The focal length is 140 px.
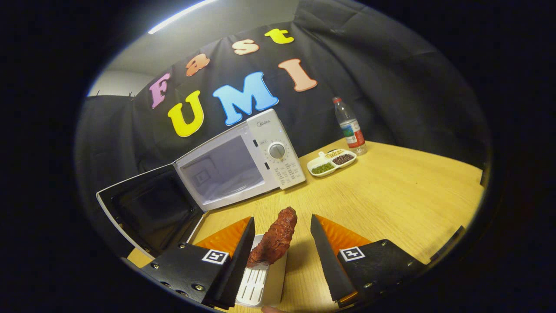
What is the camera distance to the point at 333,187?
0.312 metres

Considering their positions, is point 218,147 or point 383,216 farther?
point 218,147

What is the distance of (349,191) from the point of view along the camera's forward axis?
10.54 inches

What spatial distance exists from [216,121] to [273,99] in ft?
1.249

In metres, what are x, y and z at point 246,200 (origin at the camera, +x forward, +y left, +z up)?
(0.460, 0.125, -0.151)

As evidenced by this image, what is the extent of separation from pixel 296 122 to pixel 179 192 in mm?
713

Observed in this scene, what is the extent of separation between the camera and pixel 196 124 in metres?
0.780

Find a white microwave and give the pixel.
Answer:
(278,167)

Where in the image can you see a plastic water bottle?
[351, 126]

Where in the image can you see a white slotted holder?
(254, 284)

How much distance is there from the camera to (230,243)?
8.5 centimetres

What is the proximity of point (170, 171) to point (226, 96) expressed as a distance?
25.33 inches

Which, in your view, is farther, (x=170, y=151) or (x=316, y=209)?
(x=170, y=151)

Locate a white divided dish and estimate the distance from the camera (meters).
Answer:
[331, 162], 0.429 meters

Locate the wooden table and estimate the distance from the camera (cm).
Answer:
[399,195], 17.3 cm

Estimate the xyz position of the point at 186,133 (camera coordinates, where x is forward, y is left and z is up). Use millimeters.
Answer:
(785, 650, 223)

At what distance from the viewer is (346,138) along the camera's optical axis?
0.415m

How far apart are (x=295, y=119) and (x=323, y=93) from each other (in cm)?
27.3

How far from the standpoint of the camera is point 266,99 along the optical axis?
76.6 cm

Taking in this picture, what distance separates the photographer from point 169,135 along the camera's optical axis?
774 millimetres

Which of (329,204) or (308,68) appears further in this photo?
(308,68)

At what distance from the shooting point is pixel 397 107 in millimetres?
461
